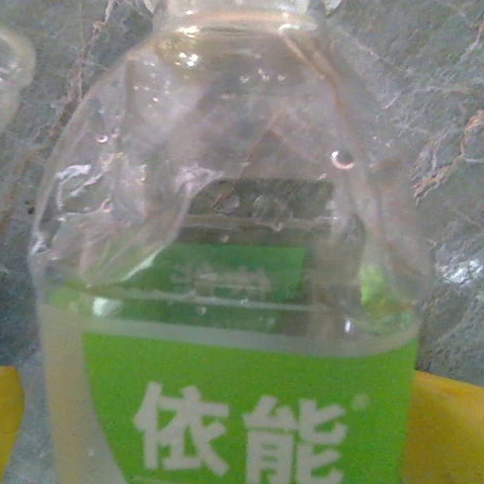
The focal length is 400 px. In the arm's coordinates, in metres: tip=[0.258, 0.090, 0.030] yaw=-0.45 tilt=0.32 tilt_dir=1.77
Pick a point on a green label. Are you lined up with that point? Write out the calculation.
Green label: pixel (195, 413)
Going straight down, the gripper lands at: (203, 386)
Offset right in the image ≈ 0.005 m, after correcting for the viewing angle (in raw pixels, the point is left of the landing spot)
Offset up in the image ≈ 0.012 m, after correcting for the viewing angle (in raw pixels, the point is below the landing spot)
Image right, in the arm's axes = (cos(yaw), sin(yaw)) = (cos(-0.45), sin(-0.45)) = (0.900, -0.435)
Image up, in the arm's axes = (-sin(yaw), cos(yaw)) = (0.435, 0.900)
Move = offset right * image right + offset up * image up = 0.005 * (0.900, -0.435) + 0.012 * (0.435, 0.900) = (0.010, 0.009) m
New position = tip + move = (0.258, 0.090) + (0.010, 0.009) = (0.268, 0.099) m
Length of the move = sqrt(0.010^2 + 0.009^2) = 0.013 m
Lined up (within 0.02 m)? 0.013 < 0.02, so yes
